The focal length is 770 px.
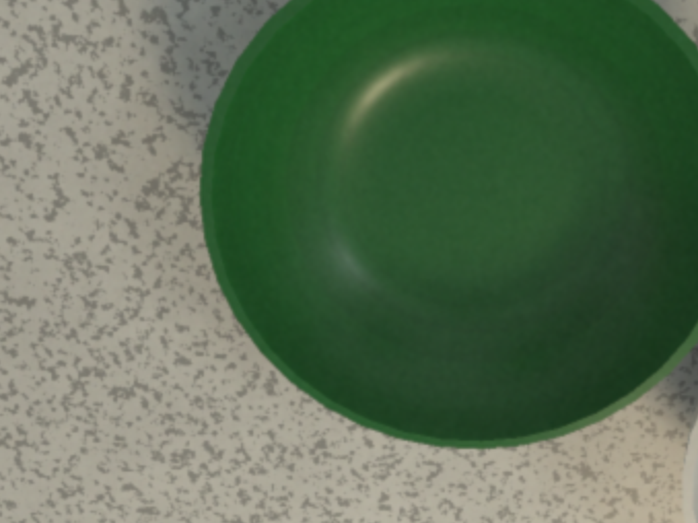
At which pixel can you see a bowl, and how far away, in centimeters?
(472, 192), 22.1 centimeters

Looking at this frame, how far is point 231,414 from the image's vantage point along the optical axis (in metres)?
0.274

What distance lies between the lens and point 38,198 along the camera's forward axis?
25.1 cm

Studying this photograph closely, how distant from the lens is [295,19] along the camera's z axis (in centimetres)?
18.0

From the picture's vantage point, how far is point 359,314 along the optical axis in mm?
233
